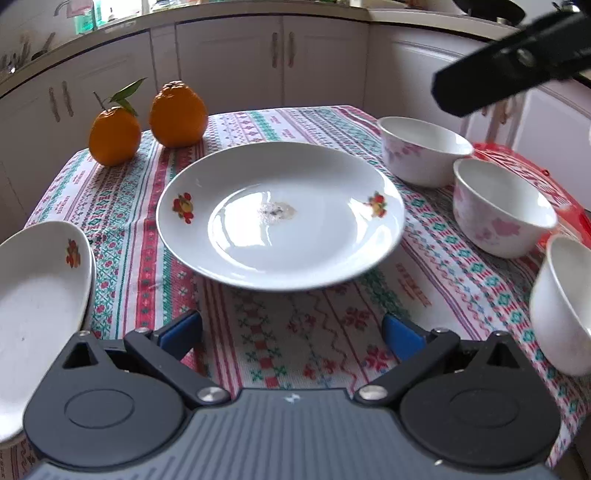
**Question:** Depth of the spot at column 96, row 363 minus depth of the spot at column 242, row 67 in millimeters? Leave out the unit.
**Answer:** -749

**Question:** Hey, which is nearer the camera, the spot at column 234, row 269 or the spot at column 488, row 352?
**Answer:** spot at column 488, row 352

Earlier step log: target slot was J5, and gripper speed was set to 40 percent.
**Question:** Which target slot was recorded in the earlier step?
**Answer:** The target slot recorded was J5.

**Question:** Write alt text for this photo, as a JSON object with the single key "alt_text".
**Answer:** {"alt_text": "A robot gripper's view of a table with a colourful patterned cloth, white plates and bowls, and two orange fruits in a kitchen."}

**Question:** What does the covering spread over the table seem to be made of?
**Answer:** Woven or printed fabric

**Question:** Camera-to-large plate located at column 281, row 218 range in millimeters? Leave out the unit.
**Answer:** 219

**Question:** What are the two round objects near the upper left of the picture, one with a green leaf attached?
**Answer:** They are two orange citrus fruits.

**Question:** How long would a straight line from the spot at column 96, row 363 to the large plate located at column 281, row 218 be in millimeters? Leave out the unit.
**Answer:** 174

